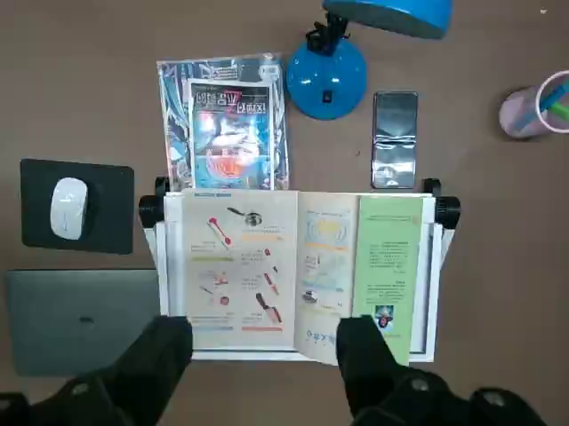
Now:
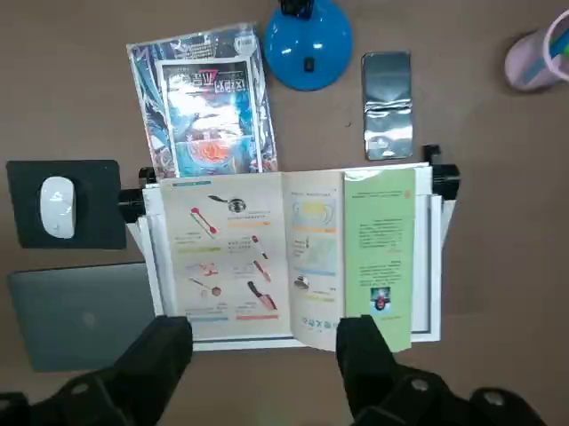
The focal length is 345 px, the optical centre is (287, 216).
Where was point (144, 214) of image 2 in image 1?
[162, 220]
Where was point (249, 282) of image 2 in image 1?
[257, 294]
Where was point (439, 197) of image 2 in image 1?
[440, 226]
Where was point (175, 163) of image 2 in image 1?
[192, 175]
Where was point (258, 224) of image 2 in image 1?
[272, 238]
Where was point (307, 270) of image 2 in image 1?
[316, 285]
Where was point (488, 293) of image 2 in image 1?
[476, 321]
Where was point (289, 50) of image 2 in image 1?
[309, 81]
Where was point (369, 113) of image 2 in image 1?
[377, 144]
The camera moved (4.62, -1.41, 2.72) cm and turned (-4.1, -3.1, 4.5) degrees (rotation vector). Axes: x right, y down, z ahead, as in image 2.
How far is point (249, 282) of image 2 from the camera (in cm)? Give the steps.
Same point in image 1: (257, 294)
Lens distortion: small
Without the rotation = (257, 294) rotated by (4.1, 3.1, -4.5) degrees = (281, 270)
Disparity in x = 281 - 249 = 32 px
Pixels from centre = 281 - 287 = -6 px
Depth = (focal length · move right - pixels from centre · move ahead) / disparity = (345 · 4.62 - (-6) · 2.72) / 32 = (1593.9 - (-16.32)) / 32 = 1610.22 / 32 = 50.3 cm
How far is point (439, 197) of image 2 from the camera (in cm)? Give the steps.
Same point in image 1: (440, 226)
Lens distortion: small
Without the rotation = (440, 226) rotated by (4.1, 3.1, -4.5) degrees = (463, 188)
Disparity in x = 463 - 439 = 24 px
Pixels from centre = 463 - 287 = 176 px
Depth = (focal length · move right - pixels from centre · move ahead) / disparity = (345 · 4.62 - 176 · 2.72) / 24 = (1593.9 - 478.72) / 24 = 1115.18 / 24 = 46.5 cm
